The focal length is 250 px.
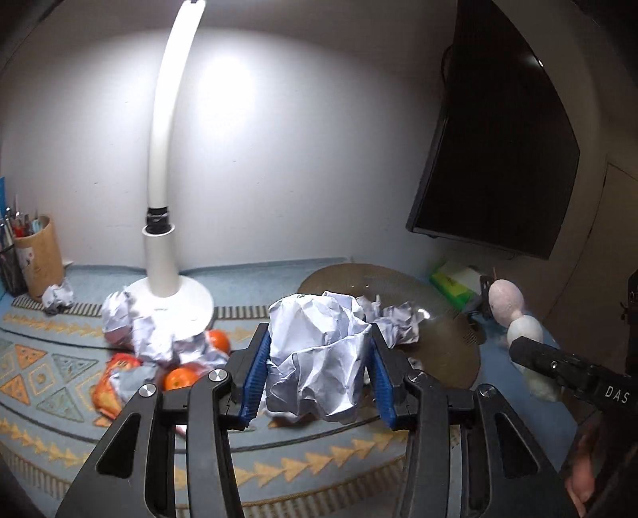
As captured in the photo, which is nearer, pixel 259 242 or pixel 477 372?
pixel 477 372

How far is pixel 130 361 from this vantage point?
0.201 m

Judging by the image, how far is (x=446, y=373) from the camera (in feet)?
0.893

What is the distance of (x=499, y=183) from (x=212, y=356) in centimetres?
55.3

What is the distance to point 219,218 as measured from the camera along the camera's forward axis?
0.363 meters

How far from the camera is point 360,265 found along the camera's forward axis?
0.410 meters

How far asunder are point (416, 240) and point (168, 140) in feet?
1.684

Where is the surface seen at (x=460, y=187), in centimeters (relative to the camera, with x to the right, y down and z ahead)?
(24.0, -13.1, 34.3)

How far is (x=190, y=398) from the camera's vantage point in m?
0.061

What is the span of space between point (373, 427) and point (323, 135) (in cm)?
41.1

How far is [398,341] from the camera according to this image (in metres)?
0.334

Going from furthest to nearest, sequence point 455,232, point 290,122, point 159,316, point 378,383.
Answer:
1. point 455,232
2. point 290,122
3. point 159,316
4. point 378,383

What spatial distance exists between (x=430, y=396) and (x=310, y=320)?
60 mm

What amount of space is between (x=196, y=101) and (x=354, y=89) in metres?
0.241

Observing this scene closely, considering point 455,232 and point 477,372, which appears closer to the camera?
point 477,372

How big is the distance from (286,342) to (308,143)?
33.0cm

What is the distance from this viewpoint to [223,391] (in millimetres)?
69

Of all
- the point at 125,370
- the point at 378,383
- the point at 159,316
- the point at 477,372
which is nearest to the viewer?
the point at 378,383

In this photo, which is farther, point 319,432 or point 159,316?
point 159,316

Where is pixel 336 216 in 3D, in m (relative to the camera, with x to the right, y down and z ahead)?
(0.037, -0.089, 0.433)

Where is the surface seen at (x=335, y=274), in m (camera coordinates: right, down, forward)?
(0.031, 0.014, 0.385)

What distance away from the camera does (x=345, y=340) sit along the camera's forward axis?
0.099 m

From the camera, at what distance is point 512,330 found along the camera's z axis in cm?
13.2
